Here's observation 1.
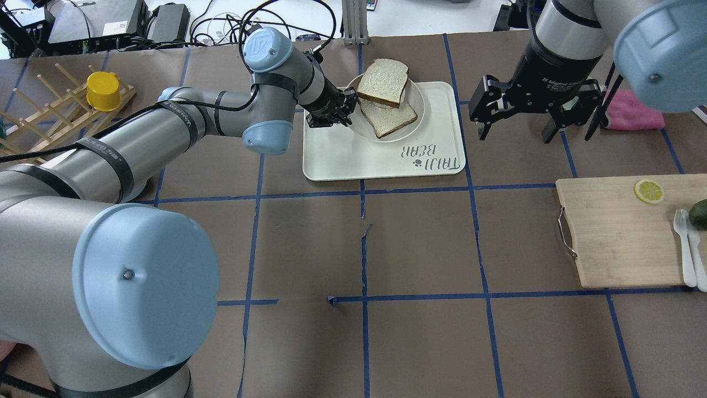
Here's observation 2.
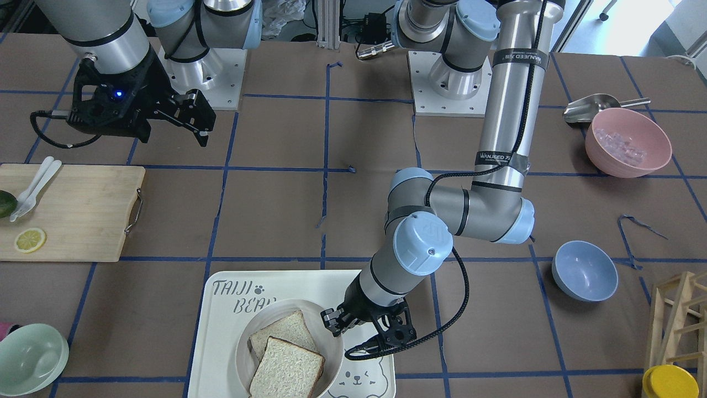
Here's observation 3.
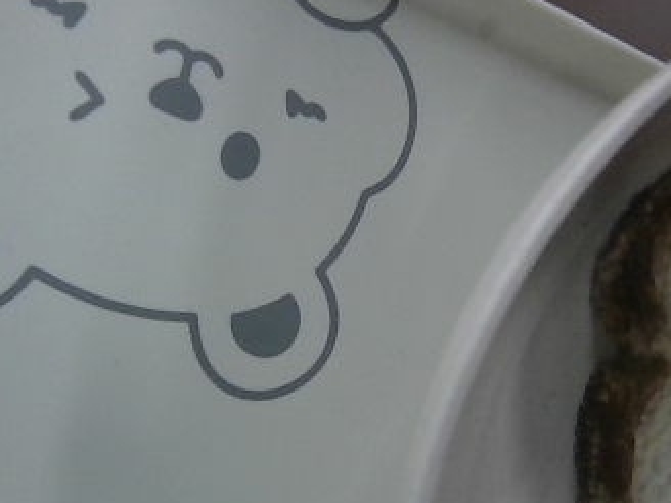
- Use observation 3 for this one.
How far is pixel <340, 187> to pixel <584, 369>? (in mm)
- About 74 millimeters, straight-line.
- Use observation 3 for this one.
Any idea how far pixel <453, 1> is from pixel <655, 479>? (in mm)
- Best guess: 121 millimeters.
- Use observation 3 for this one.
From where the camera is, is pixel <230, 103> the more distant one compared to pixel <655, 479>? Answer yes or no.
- Yes
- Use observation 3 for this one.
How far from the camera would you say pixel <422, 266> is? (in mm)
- Estimated at 233 millimeters.
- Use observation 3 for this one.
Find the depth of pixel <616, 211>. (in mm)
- Somewhere near 169 millimeters.
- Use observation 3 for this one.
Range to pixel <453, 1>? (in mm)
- Around 231 millimeters.
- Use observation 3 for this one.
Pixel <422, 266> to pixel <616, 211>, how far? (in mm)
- It's about 71 millimeters.
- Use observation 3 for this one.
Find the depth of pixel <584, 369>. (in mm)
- It's roughly 179 millimeters from the lens.
